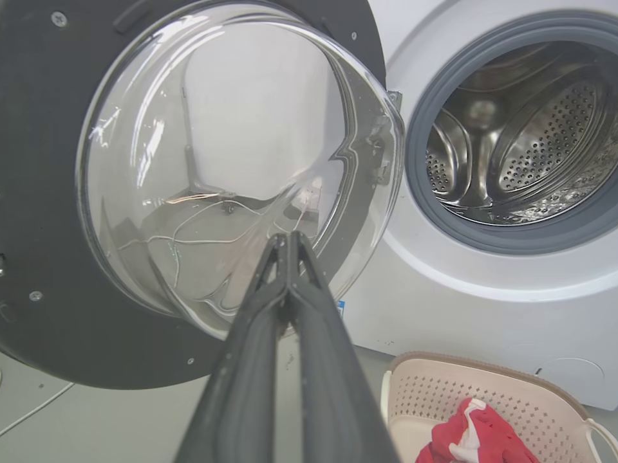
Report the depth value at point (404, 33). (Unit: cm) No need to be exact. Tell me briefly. 41 cm, roughly.
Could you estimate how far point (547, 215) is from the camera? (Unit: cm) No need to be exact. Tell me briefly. Roughly 52 cm from the viewpoint.
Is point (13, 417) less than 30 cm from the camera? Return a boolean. False
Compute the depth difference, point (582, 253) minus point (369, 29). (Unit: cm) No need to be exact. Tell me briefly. 15 cm behind.
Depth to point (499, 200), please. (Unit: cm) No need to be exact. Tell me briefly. 85 cm.
